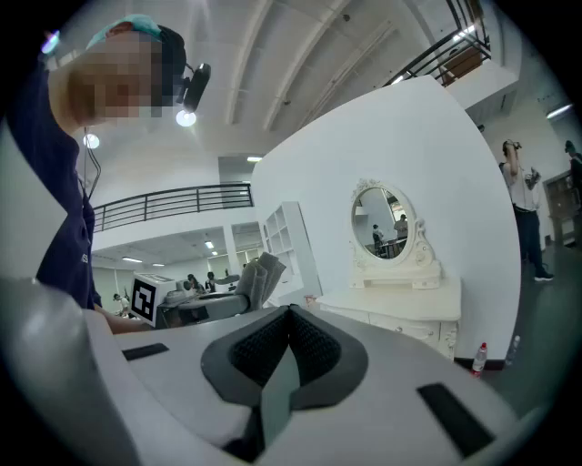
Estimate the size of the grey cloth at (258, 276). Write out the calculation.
Real size ≈ 7.3 cm
Endpoints: (248, 297), (271, 255)
Apparent size = sqrt((271 - 248)^2 + (297 - 255)^2) = 48 px
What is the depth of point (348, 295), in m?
0.986
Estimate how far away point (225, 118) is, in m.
3.375
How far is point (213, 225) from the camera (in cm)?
310.5
